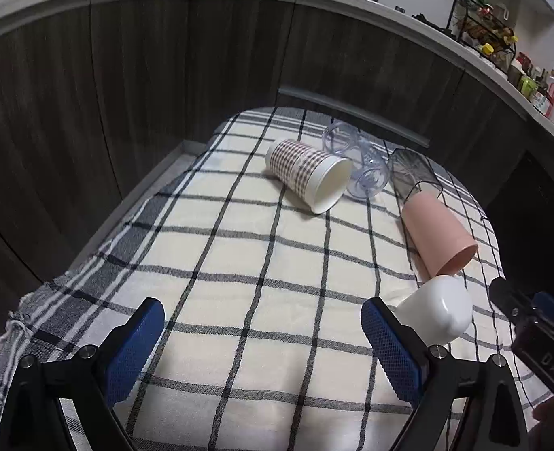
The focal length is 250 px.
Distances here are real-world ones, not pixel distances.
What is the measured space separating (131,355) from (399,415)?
0.222 metres

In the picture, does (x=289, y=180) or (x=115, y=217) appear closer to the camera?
(x=289, y=180)

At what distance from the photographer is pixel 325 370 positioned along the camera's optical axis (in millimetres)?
178

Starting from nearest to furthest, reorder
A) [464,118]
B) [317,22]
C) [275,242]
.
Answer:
[275,242] < [317,22] < [464,118]

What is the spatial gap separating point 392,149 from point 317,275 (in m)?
0.390

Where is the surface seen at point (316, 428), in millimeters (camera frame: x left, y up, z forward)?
(-33, -155, 144)

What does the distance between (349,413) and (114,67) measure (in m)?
0.823

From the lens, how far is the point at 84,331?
0.410ft

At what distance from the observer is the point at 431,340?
17.5 centimetres

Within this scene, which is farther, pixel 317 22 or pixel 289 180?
pixel 317 22

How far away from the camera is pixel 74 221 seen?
1.747 ft

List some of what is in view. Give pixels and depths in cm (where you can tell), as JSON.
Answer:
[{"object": "white cup", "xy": [437, 313], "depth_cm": 16.9}, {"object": "wire rack", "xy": [482, 30]}, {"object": "pink cup", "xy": [437, 234], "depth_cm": 25.0}, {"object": "checked cloth", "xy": [224, 247], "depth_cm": 24.1}]

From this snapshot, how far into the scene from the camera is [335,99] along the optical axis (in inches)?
30.51

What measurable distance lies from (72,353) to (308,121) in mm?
522

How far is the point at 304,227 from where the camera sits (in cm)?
28.3

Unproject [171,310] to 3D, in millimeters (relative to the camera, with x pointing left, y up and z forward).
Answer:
(87, -71, 187)

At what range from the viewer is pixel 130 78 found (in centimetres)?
54.6

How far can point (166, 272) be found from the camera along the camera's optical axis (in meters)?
0.209
